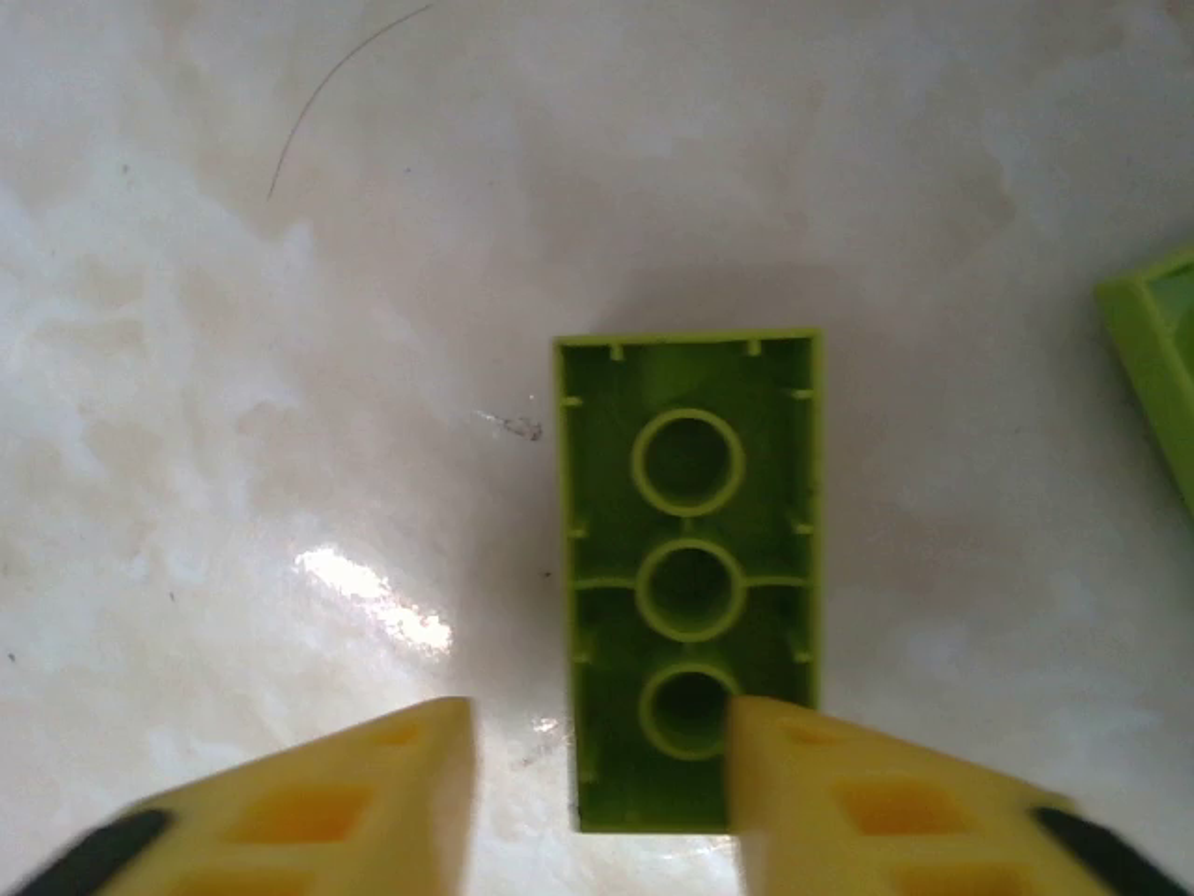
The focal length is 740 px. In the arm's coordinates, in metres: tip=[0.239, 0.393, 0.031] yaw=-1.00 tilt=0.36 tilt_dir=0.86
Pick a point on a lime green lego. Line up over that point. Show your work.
Lime green lego: at (693, 560)
Where the gripper would land: (604, 723)
Offset right in the image ≈ 0.011 m
Offset up in the image ≈ 0.020 m
Image right, in the arm's axes = (cos(yaw), sin(yaw)) = (cos(-1.00), sin(-1.00)) = (0.540, -0.841)
Image up, in the arm's axes = (-sin(yaw), cos(yaw)) = (0.841, 0.540)
Move = offset right × image right + offset up × image up = 0.011 × (0.540, -0.841) + 0.020 × (0.841, 0.540) = (0.023, 0.002) m
New position = tip + move = (0.239, 0.393) + (0.023, 0.002) = (0.262, 0.395) m
Length of the move = √(0.023² + 0.002²) = 0.023 m
Lined up already (within 0.02 m)? 0.023 ≥ 0.02, so no
